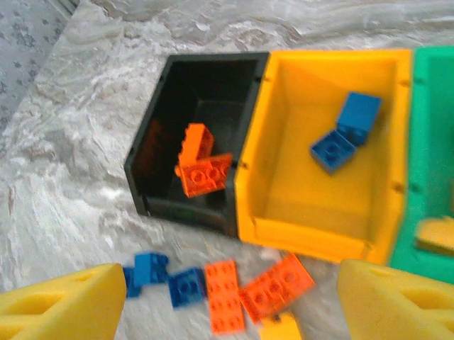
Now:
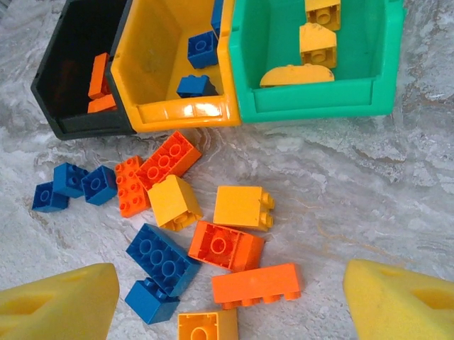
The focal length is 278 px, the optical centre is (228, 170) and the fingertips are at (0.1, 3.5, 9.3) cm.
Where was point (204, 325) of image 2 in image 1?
out of view
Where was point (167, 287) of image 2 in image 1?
out of view
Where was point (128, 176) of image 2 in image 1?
[223, 286]
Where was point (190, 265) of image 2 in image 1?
out of view
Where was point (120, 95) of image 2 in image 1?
[238, 207]
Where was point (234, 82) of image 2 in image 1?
[394, 238]
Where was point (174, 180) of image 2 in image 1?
[295, 327]
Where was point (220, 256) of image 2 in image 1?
out of view
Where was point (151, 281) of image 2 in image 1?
out of view
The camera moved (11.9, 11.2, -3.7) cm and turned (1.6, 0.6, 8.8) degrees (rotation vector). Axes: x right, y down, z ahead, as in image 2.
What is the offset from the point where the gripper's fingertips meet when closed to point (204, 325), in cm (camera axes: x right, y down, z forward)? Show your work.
Same point in image 1: out of view, so can't triangulate
Depth by eye ≈ 19.4 cm
Right of the camera ≈ -1.7 cm
Down from the camera ≈ 11.0 cm
From the fingertips = (right, down, depth) − fingertips = (-1.7, 11.0, 19.4) − (0.1, 3.5, 9.3) = (-1.8, 7.5, 10.1) cm
Between the fingers? no
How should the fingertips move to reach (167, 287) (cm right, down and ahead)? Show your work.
Same point in image 1: out of view, so can't triangulate
Depth by eye ≈ 23.1 cm
Right of the camera ≈ -5.0 cm
Down from the camera ≈ 9.9 cm
From the fingertips = (right, down, depth) − fingertips = (-5.0, 9.9, 23.1) − (0.1, 3.5, 9.3) = (-5.1, 6.4, 13.8) cm
Between the fingers? no
